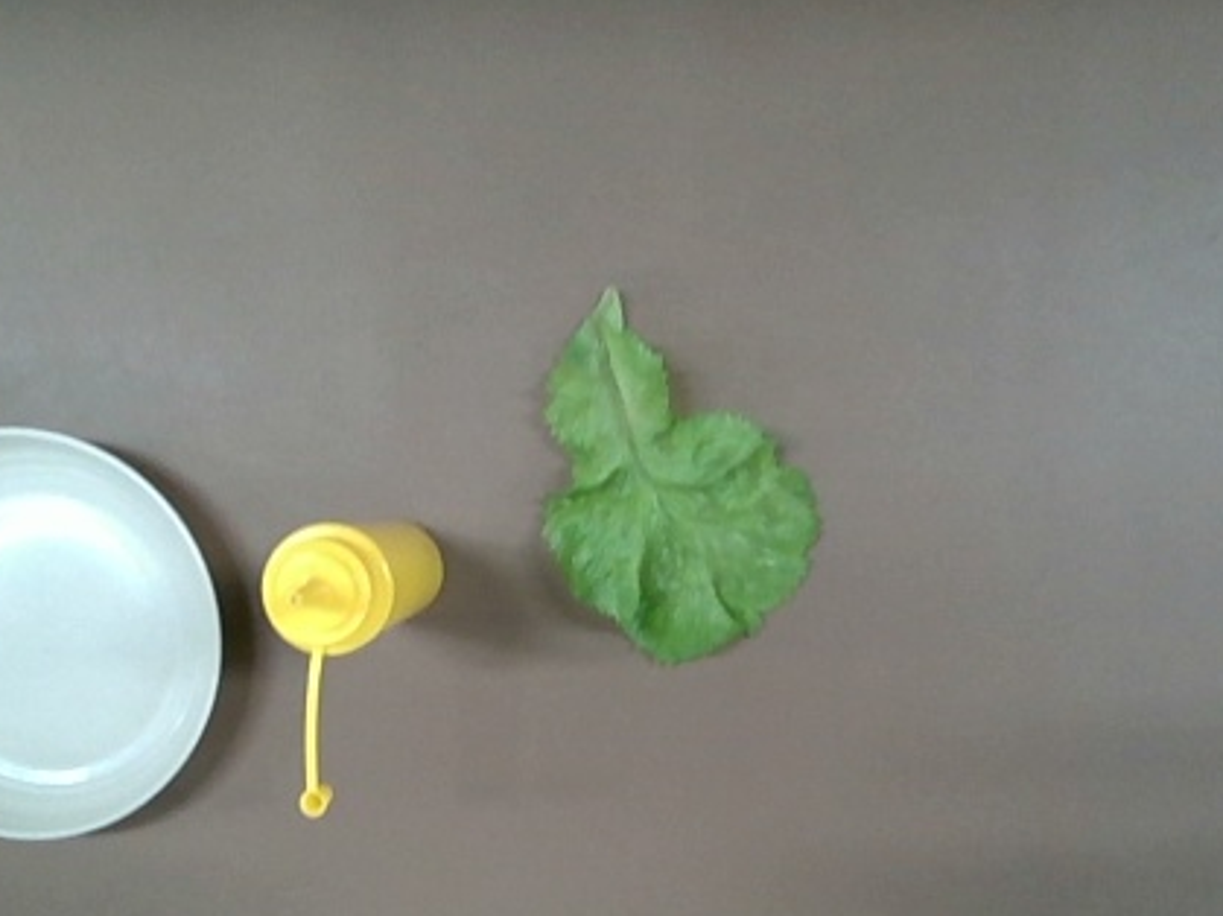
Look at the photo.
[request] For the yellow bottle seen at (340,581) to end up at the leaf seen at (684,529), does it shift right or left?
[reply] Right.
[request] Considering only width, is the leaf seen at (684,529) narrow enough to pass between fingers opened to 80 millimetres? Write 1 for yes and 0 for no.
[reply] 0
